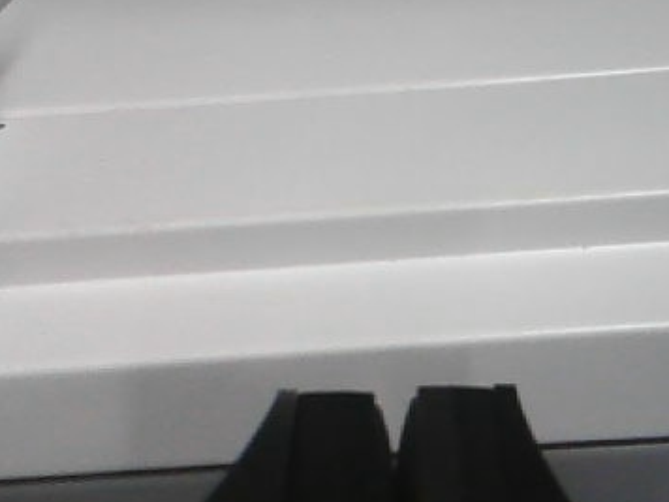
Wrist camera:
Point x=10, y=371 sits 15.9cm from the camera.
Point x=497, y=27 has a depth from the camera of 24.9cm.
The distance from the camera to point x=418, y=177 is 18.1cm.
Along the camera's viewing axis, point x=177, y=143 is 20.5cm out.
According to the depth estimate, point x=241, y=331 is 16.1cm from the camera.
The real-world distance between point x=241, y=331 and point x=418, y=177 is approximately 4.7cm.
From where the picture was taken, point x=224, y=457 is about 16.5cm away.
